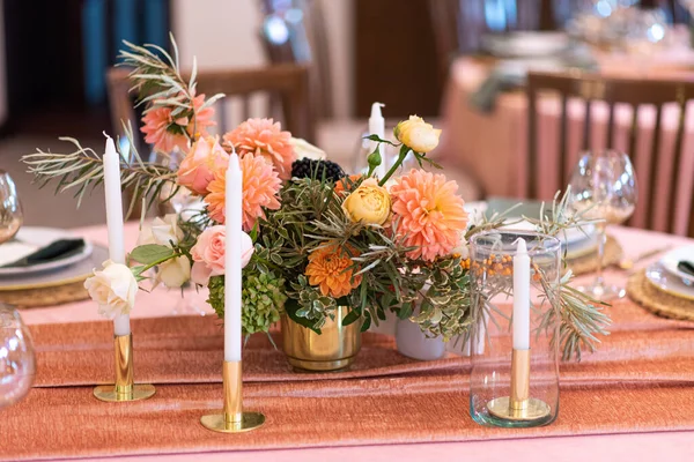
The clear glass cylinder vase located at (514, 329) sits 6 feet from the camera.
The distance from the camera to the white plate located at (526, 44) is 14 feet.
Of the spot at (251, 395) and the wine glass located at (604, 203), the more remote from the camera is the wine glass located at (604, 203).
